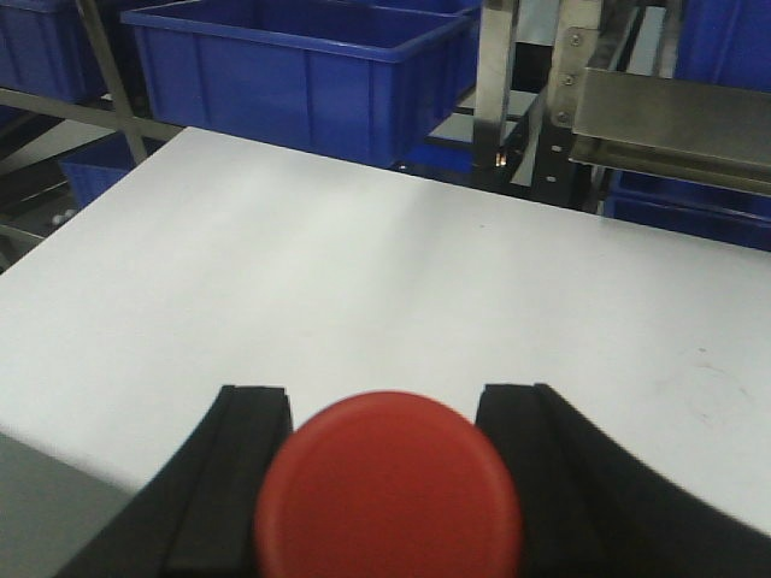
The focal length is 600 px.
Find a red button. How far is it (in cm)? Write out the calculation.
Location: (387, 488)
Edge pixels: (264, 485), (512, 485)
Size in the image = 512 − 264 = 248 px
Physical size ≈ 3.5 cm
Depth = focal length × physical size / size in the image = 600 × 3.5 / 248 = 8.5 cm
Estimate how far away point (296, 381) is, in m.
0.55
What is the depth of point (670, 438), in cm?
49.9
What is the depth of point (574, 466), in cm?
8.9
